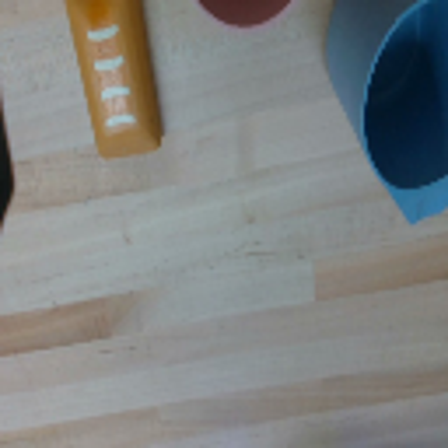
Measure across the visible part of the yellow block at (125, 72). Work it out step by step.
Physical size ≈ 4.7 cm
Opposite edges: (84, 81), (153, 67)
Size in pixels = √((153 - 84)² + (81 - 67)²) = 70 px
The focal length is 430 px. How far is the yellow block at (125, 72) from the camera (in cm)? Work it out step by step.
Depth = focal length × physical size / size in pixels = 430 × 4.7 / 70 = 28.9 cm
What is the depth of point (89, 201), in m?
0.352
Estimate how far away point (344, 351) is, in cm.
41.4
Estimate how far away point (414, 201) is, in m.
0.273
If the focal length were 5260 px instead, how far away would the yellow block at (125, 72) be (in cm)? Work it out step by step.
Depth = focal length × physical size / size in pixels = 5260 × 4.7 / 70 = 353.2 cm
